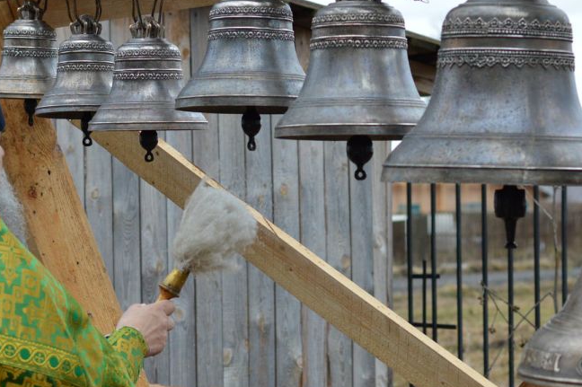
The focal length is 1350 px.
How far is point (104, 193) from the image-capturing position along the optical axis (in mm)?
6705

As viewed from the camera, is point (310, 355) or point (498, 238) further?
point (498, 238)

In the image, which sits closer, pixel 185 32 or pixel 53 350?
pixel 53 350

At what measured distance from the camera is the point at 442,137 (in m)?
2.58

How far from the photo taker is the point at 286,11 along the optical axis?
3440 mm

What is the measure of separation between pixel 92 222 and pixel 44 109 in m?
2.54

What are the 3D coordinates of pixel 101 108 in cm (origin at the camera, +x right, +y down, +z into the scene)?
(-56, -25, 399)

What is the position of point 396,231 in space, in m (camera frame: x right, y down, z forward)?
(2.02, 0.72, 25.69)

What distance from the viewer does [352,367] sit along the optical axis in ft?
24.4

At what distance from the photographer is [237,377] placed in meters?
7.07

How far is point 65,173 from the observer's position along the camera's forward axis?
4.45 meters

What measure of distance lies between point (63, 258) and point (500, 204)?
2.08 metres

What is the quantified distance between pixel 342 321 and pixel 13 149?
1.28 m

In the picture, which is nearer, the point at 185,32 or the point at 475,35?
the point at 475,35

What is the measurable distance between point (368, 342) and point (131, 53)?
1086mm

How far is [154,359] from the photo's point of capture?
22.4 ft

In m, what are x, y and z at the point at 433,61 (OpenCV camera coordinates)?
(0.80, -0.74, 7.55)

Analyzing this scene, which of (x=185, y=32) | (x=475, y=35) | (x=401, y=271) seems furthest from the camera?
(x=401, y=271)

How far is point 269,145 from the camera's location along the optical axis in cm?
717

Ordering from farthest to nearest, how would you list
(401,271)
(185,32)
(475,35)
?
(401,271), (185,32), (475,35)

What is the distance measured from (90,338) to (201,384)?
403 centimetres

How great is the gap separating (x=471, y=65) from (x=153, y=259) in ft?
14.4

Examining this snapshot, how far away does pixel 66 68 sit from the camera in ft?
13.6
